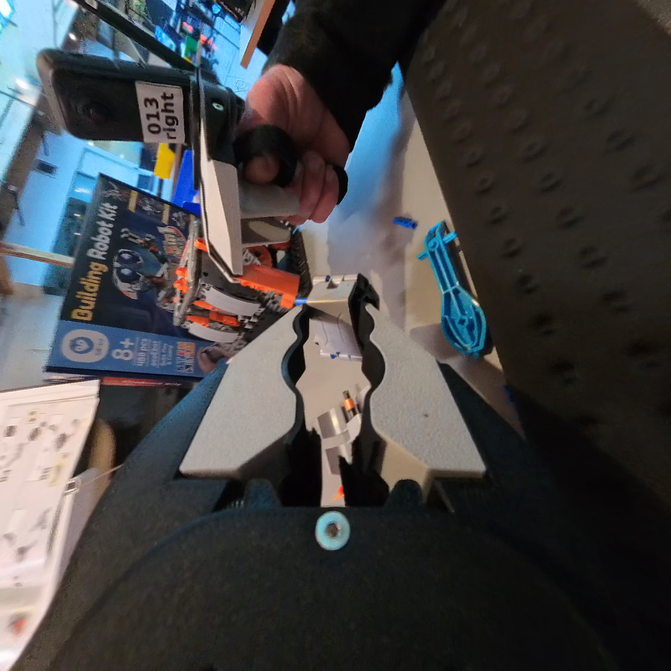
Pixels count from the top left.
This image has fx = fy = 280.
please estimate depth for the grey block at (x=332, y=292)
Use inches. 5.5 inches
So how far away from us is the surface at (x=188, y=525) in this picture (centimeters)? 5.0 centimeters
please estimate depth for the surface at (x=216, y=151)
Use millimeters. 159 millimeters
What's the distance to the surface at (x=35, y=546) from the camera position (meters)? 0.282 meters
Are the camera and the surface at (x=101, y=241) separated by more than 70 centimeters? no
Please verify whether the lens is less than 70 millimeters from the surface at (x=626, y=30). no
